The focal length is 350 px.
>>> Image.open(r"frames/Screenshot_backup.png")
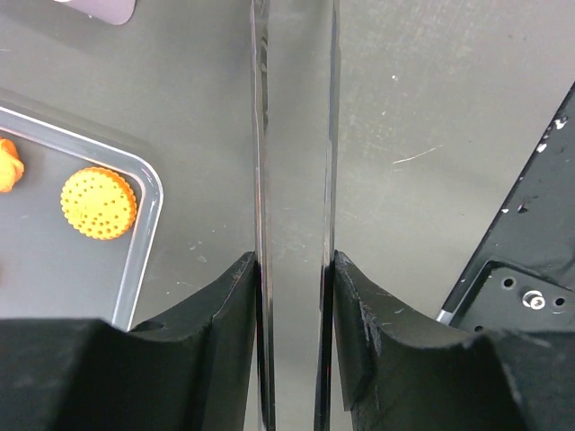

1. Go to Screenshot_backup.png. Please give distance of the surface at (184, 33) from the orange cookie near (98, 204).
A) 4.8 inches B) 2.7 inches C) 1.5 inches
A
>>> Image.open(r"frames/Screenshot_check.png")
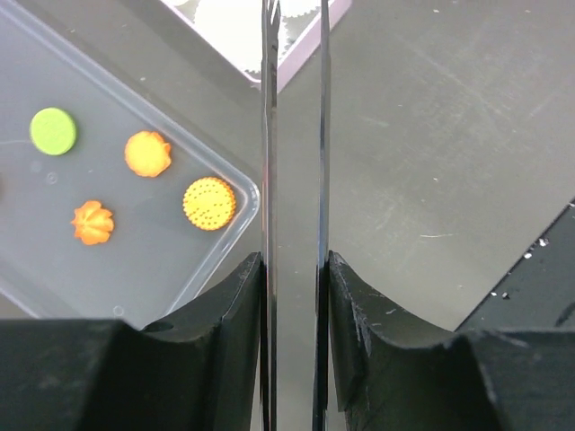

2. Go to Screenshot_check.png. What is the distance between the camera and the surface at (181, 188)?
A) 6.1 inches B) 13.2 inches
B
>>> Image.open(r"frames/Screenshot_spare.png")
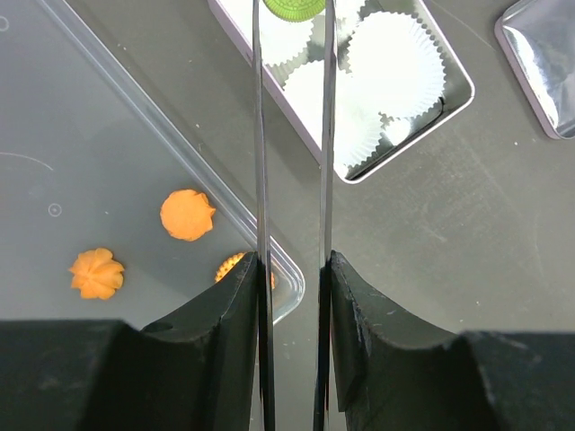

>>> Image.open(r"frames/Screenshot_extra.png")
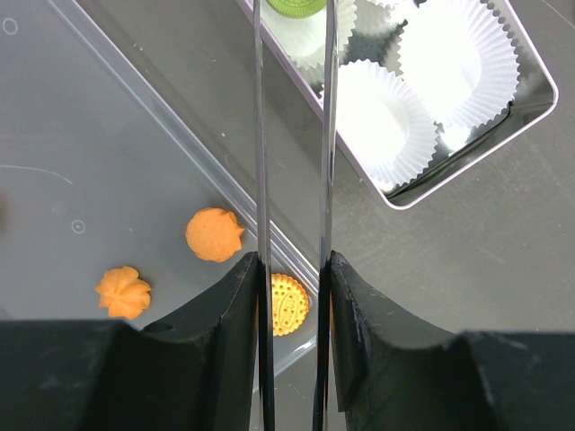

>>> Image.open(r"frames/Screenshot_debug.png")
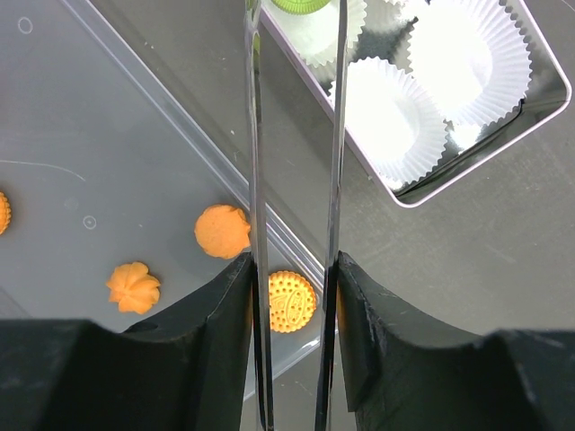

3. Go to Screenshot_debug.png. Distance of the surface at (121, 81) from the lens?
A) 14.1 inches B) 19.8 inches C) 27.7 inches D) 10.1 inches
D
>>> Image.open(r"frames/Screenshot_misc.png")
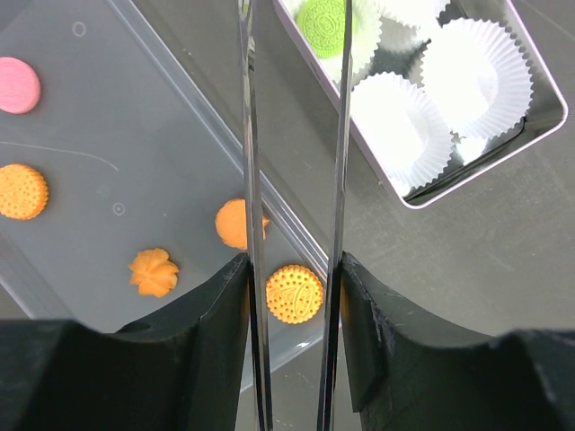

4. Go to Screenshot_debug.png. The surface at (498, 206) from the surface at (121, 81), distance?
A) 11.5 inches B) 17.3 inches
A
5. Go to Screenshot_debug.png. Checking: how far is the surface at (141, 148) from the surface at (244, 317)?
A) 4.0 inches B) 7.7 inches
B
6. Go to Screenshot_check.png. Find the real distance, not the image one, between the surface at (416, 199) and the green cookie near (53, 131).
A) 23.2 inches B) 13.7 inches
B
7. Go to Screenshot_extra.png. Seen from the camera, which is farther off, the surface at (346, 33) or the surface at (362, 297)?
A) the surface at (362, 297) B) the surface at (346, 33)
B
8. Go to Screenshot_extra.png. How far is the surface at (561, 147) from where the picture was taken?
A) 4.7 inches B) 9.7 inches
B
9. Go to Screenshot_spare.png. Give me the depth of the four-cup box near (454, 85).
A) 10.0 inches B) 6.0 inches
A
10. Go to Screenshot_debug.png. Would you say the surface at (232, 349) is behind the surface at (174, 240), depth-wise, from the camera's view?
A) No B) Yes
A
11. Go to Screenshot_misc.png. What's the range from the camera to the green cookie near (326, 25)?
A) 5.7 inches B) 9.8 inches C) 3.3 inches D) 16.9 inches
B
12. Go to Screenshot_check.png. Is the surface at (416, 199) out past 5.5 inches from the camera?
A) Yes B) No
A
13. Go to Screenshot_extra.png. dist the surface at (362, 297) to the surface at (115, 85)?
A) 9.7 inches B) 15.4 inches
A
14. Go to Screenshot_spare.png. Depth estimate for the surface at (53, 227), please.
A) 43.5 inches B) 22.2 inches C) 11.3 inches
C
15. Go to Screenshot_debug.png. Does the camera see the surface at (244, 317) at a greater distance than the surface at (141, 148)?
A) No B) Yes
A
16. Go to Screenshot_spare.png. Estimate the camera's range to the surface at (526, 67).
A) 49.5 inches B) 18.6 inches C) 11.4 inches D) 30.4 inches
C
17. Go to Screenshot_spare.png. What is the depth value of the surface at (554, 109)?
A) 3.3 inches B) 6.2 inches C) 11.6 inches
C
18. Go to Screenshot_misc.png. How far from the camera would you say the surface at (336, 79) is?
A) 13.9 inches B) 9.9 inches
B
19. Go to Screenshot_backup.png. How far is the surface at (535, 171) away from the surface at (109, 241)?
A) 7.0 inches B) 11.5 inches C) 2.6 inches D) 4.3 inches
B
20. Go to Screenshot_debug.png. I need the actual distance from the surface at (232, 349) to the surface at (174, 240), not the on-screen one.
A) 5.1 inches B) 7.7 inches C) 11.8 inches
B
